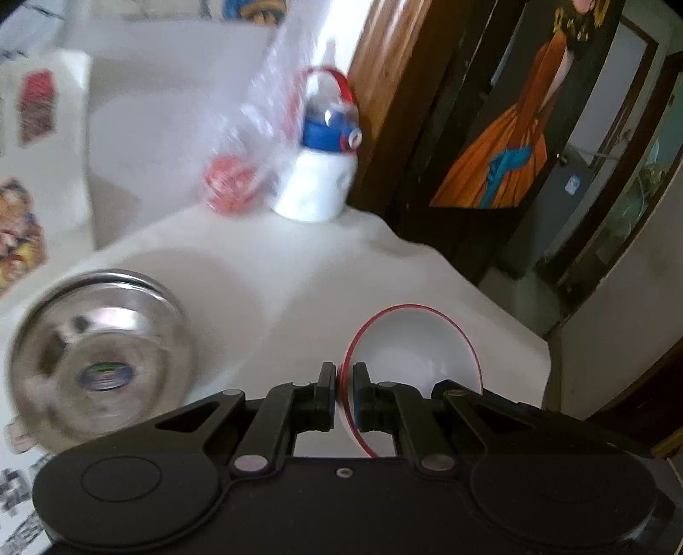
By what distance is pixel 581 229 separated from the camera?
168.7 centimetres

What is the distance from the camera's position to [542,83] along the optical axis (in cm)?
59.8

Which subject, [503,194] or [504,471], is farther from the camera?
[503,194]

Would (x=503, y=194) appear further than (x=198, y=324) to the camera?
Yes

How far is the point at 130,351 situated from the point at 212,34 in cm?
31.4

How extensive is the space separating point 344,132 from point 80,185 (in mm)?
282

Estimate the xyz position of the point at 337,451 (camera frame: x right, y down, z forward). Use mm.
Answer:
(-5, 115, 215)

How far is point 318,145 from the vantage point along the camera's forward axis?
0.327 m

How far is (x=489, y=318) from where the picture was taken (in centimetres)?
37.4

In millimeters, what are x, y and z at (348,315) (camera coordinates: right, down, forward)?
(5, 20, 311)

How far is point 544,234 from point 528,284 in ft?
1.218

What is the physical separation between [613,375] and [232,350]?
3.809 feet

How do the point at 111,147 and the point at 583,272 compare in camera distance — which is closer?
the point at 111,147

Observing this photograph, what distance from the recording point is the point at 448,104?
52.5 centimetres

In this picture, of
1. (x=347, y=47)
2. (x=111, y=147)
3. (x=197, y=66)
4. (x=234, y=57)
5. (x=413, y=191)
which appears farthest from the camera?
(x=413, y=191)

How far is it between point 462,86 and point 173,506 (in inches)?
27.18

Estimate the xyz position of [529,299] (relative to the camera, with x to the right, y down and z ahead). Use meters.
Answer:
(1.094, 0.025, 1.671)

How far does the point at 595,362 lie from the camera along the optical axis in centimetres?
92.7

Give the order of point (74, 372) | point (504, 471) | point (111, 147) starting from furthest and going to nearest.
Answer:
point (111, 147) > point (74, 372) > point (504, 471)

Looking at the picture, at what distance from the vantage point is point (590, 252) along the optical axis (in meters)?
1.679

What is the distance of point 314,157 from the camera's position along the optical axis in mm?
332

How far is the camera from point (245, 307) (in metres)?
0.282

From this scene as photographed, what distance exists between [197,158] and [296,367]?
27.2 centimetres
